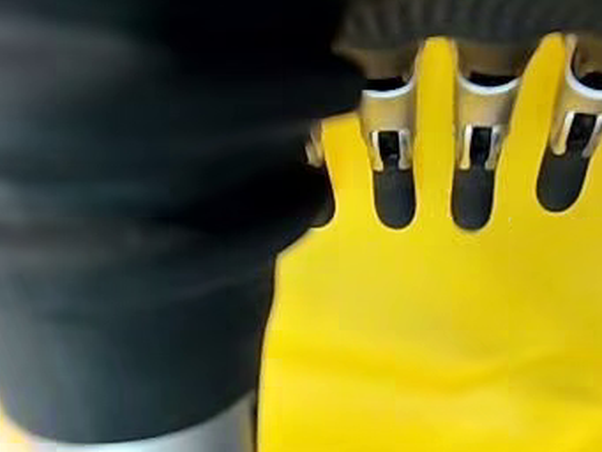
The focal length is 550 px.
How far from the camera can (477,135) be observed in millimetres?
152

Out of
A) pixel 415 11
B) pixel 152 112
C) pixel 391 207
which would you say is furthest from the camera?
pixel 391 207

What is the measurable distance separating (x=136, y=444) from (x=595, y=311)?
0.261m

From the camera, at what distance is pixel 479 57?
130 millimetres

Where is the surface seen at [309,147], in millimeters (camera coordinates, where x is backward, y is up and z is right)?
(-70, 9, 1)

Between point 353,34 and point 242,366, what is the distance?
44 millimetres

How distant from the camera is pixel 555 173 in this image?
146mm

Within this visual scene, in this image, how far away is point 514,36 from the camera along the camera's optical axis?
8.7 centimetres

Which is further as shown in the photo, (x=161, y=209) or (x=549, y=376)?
(x=549, y=376)

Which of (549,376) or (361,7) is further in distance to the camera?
(549,376)

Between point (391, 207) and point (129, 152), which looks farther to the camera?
point (391, 207)

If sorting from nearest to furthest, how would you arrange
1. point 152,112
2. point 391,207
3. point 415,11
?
point 152,112
point 415,11
point 391,207

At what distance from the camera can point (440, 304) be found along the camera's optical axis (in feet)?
0.866

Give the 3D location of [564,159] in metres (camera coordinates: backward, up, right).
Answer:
(-0.140, 0.017, 0.067)

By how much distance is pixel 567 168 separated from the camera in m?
0.142

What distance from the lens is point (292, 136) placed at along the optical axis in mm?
64

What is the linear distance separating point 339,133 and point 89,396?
17.6 centimetres

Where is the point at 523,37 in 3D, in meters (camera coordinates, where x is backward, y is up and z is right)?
(-0.089, 0.029, 0.035)

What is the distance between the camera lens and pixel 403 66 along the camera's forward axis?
0.136 m

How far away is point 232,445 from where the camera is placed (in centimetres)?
6.7

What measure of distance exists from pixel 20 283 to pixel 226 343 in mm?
21
